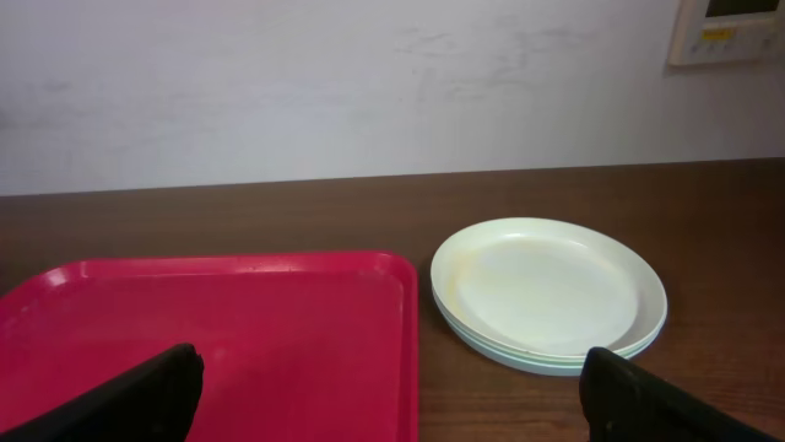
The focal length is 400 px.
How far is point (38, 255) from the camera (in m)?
0.49
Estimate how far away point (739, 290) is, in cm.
35.0
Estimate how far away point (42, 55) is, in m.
0.57
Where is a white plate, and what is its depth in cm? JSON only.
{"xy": [543, 286], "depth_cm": 36.1}
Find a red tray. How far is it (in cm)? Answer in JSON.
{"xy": [298, 321], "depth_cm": 35.5}
